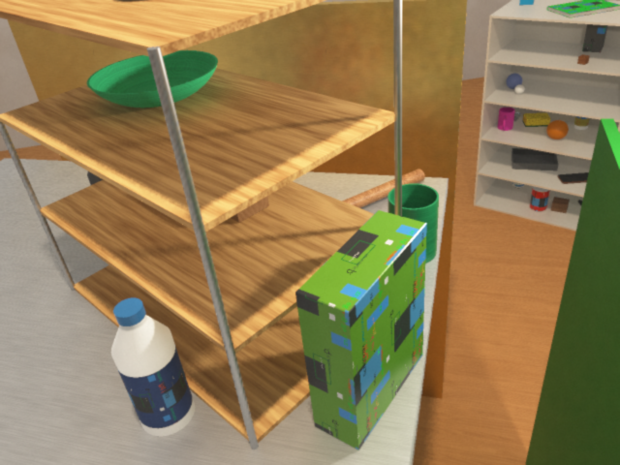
Question: What's the spatial distance between the box at (363, 325) and the bottle at (151, 370) (meters)? Format: JSON
Answer: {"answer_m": 0.236}

Question: What's the camera's distance to the bowl at (143, 80) (meters)? Format: JSON
Answer: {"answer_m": 0.758}

Question: the depth at the point at (173, 394) (meters)? Format: JSON
Answer: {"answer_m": 0.620}

